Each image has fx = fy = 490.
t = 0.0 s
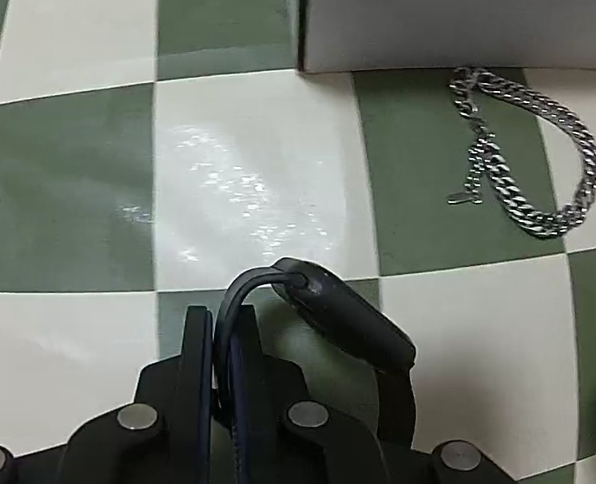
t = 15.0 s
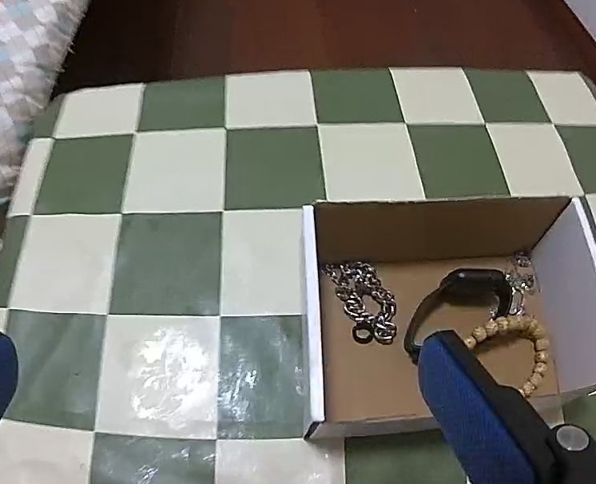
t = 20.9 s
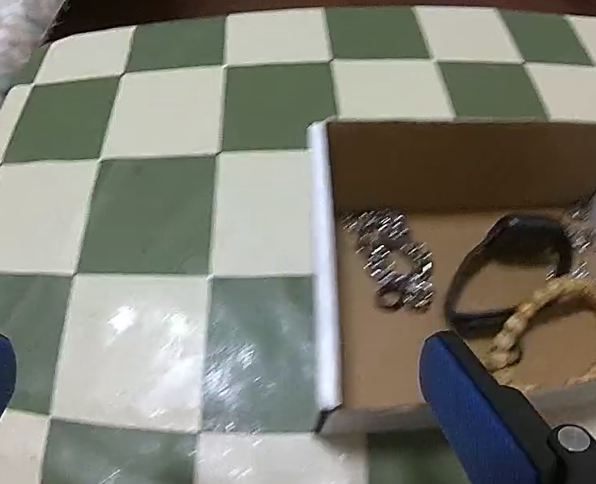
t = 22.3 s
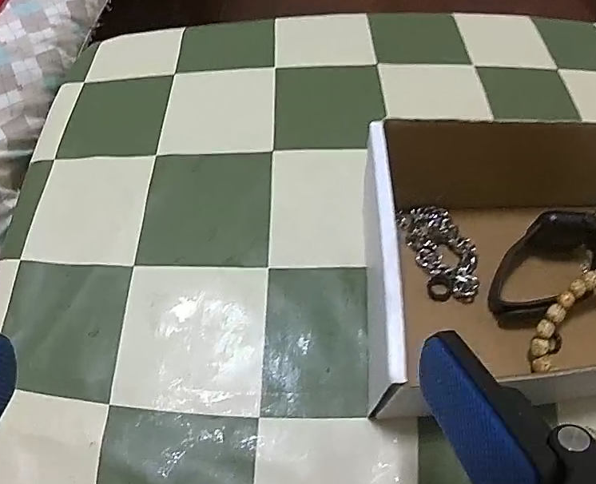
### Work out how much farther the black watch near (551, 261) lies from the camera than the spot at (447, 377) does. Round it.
The black watch near (551, 261) is 0.15 m farther back.

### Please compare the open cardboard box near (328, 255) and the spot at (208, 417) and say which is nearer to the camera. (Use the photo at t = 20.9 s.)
The open cardboard box near (328, 255), I think.

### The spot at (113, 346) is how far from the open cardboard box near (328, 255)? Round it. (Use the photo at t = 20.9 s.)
That's roughly 0.12 m.

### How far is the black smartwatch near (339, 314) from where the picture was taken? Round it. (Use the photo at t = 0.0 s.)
0.11 m from the camera.

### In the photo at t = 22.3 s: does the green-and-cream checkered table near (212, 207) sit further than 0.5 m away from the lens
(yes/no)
No.

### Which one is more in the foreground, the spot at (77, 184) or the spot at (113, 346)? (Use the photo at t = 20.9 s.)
The spot at (113, 346) is closer.

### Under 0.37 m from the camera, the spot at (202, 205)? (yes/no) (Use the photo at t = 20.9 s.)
Yes.

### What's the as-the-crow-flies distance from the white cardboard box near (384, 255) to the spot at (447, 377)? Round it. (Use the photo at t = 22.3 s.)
My estimate is 0.08 m.

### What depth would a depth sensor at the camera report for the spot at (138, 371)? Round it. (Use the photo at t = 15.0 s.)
That's 0.29 m.

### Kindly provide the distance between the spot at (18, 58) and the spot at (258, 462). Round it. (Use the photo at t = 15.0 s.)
~0.46 m

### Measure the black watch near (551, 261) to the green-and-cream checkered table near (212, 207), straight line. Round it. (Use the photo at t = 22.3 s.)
Roughly 0.20 m.

